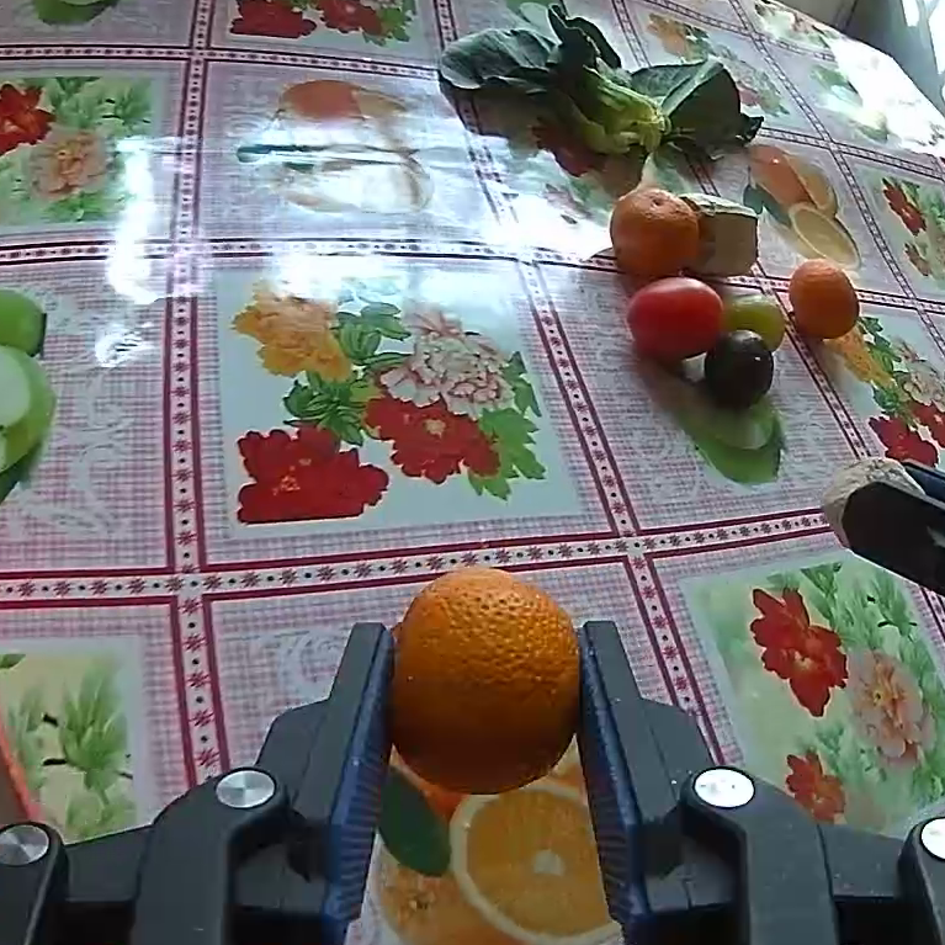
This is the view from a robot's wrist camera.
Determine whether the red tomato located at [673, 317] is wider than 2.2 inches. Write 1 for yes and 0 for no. 0
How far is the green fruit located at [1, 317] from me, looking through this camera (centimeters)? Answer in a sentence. The green fruit located at [1, 317] has a depth from the camera of 20.1 centimeters.
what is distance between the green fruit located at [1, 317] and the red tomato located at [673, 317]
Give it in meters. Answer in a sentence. The Euclidean distance from the green fruit located at [1, 317] to the red tomato located at [673, 317] measures 0.224 meters.
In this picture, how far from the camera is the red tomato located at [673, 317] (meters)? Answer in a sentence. The range from the camera to the red tomato located at [673, 317] is 0.256 meters.
